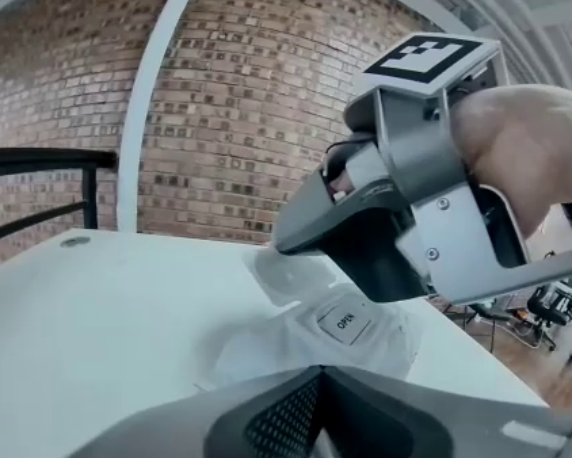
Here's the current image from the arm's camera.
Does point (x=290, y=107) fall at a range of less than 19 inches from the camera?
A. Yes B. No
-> B
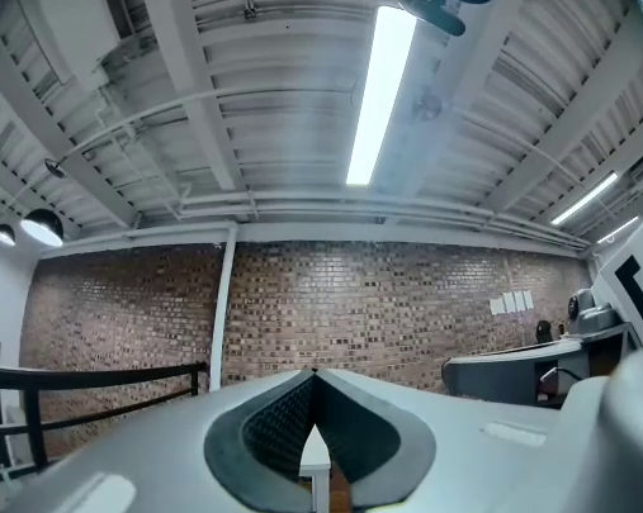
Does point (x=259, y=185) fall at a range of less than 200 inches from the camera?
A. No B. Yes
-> B
